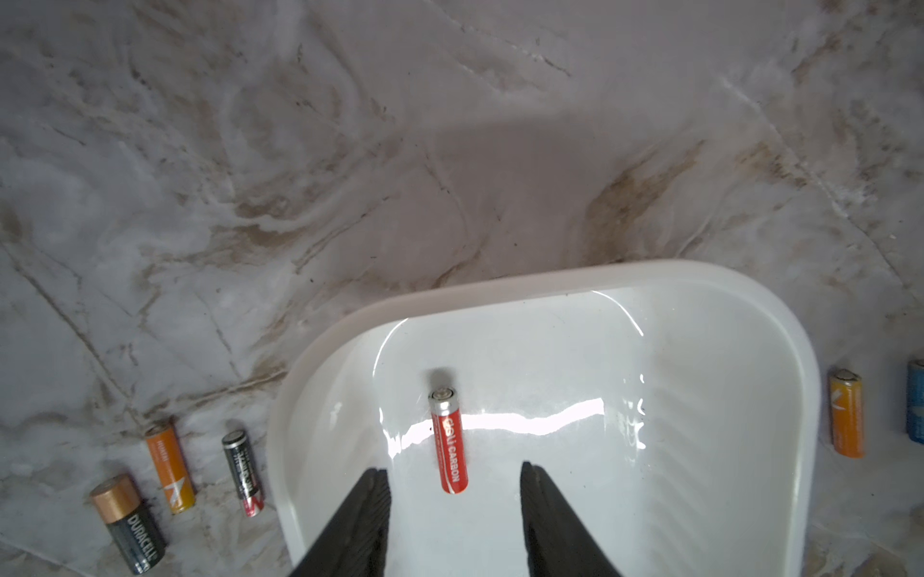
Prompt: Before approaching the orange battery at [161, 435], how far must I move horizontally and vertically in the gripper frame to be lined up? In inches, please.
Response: left by 5.7 in, down by 1.5 in

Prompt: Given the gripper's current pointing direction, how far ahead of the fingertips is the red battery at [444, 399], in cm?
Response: 5.5 cm

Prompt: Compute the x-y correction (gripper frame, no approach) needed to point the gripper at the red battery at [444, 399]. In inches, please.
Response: left by 0.2 in, down by 0.8 in

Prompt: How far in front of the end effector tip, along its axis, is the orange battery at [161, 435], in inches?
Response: 2.0 in

